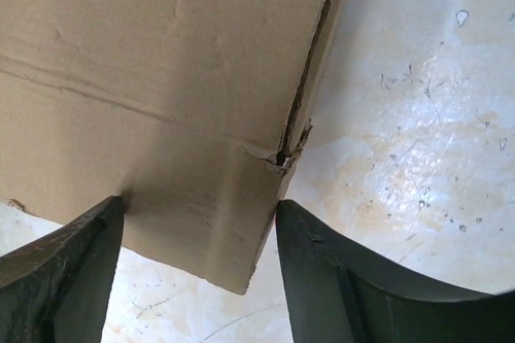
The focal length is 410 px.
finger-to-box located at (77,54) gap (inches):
2.7
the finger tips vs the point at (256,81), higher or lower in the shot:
lower
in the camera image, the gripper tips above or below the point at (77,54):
below
